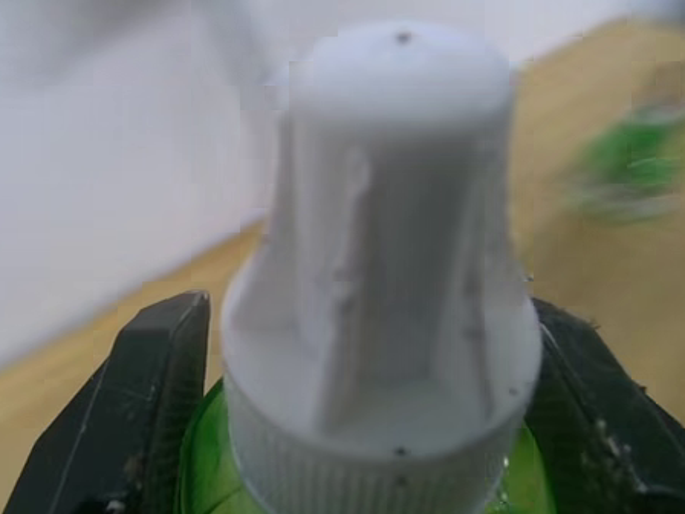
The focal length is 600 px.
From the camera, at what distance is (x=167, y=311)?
0.080 meters

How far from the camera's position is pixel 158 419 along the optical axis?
0.063 metres

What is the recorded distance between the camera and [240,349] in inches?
2.40

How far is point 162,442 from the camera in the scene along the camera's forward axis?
62 millimetres

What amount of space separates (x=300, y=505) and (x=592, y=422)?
31 millimetres

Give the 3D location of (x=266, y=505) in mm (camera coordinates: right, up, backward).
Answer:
(-8, -26, -63)

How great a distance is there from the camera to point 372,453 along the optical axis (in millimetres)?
55

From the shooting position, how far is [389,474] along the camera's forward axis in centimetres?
5.6

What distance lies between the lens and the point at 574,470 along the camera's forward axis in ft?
0.222

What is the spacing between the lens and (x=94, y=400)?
2.50 inches

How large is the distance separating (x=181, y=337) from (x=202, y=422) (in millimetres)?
11

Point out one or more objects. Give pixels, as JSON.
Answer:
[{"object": "ribbed white cone cap", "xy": [389, 335]}]

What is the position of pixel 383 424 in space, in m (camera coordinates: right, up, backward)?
(0.004, -0.015, -0.056)

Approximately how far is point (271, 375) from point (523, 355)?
0.026m
